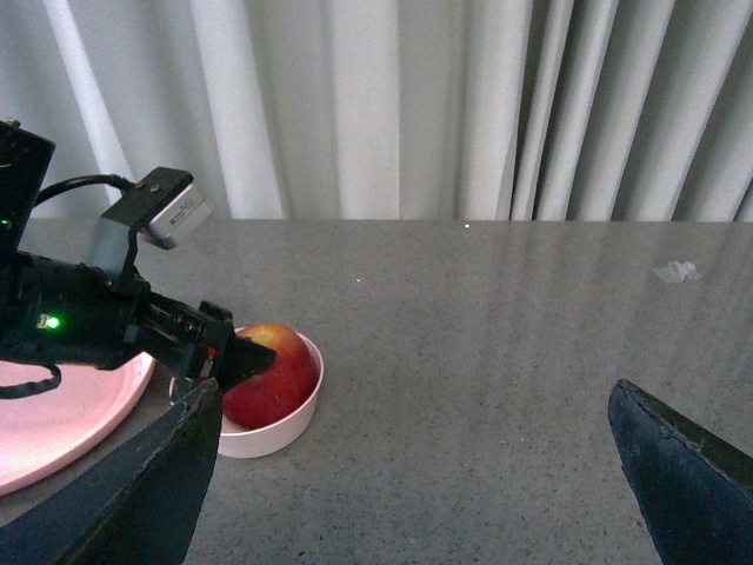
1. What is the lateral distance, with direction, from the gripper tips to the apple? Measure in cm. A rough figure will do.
It's 8 cm left.
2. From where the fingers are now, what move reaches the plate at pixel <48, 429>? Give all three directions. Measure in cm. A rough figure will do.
Head 27 cm left, 22 cm down and 19 cm forward.
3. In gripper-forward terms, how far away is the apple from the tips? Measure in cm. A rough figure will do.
19 cm forward.
